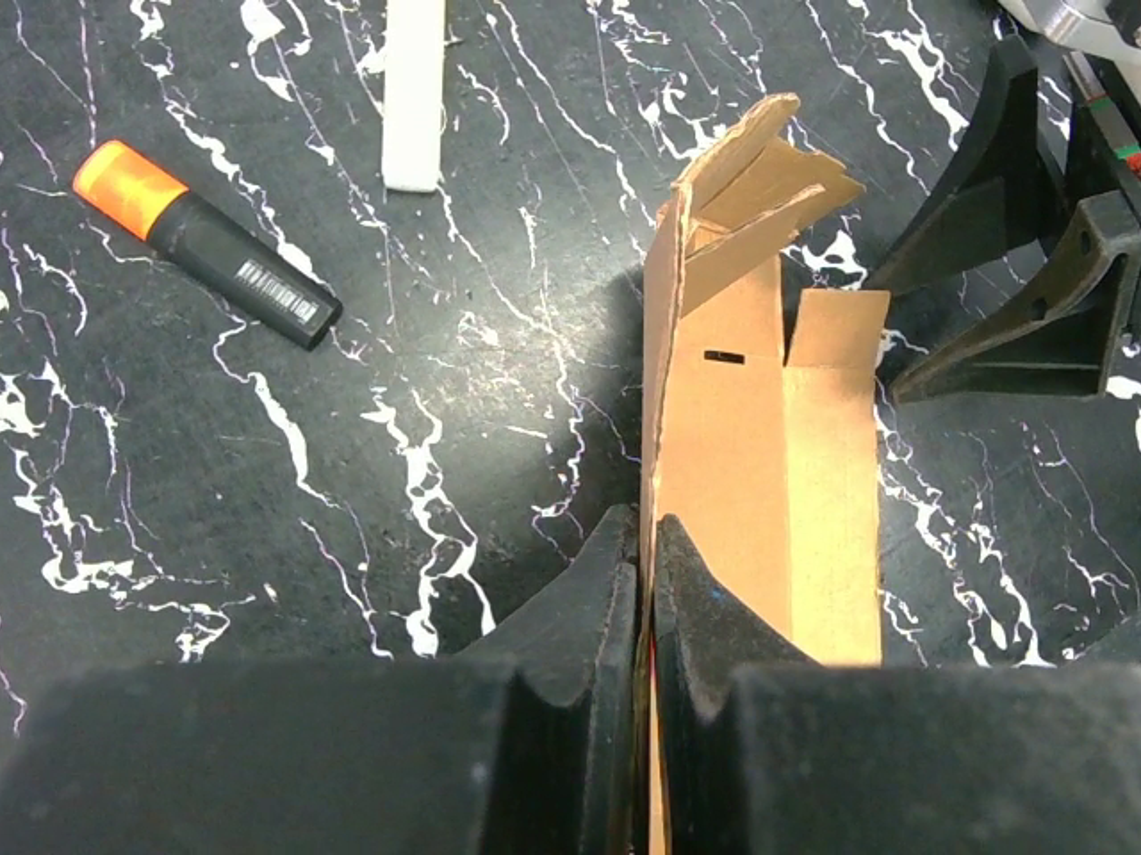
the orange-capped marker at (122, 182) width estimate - 27 millimetres
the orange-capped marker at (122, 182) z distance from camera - 296 millimetres
